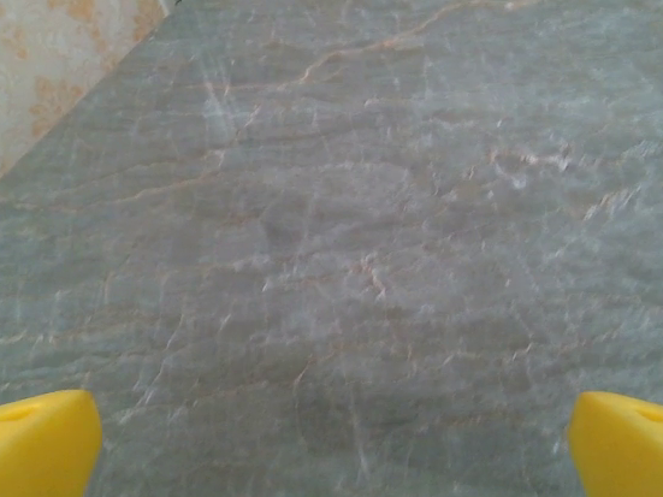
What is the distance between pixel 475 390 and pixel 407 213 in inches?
3.36

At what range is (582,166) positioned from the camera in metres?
0.22

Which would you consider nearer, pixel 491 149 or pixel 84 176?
pixel 491 149

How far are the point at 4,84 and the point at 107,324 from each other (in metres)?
0.23

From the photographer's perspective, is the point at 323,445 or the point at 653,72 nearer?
the point at 323,445

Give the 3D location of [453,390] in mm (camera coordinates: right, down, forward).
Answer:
(42, 49, 163)

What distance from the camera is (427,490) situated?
0.476 feet

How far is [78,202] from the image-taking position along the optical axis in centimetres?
24.7

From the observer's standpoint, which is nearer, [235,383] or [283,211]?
[235,383]

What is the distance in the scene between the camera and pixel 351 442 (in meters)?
0.16

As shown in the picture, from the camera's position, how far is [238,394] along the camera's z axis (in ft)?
0.56

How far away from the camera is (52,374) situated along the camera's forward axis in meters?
0.18

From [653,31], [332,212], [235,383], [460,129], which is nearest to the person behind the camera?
[235,383]

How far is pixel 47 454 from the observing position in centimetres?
7.9

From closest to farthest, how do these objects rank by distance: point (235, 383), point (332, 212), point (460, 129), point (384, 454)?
point (384, 454), point (235, 383), point (332, 212), point (460, 129)

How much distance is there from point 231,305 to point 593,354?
5.39 inches

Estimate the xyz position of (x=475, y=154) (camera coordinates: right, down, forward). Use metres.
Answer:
(0.072, -0.047, 0.236)

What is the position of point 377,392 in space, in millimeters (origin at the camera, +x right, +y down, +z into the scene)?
(16, 50, 166)

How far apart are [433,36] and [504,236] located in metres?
0.18

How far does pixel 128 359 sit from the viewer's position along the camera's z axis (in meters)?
0.18

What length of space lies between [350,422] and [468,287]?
0.232ft

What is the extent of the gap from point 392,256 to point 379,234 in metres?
0.01

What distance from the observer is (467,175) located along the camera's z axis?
0.747 feet
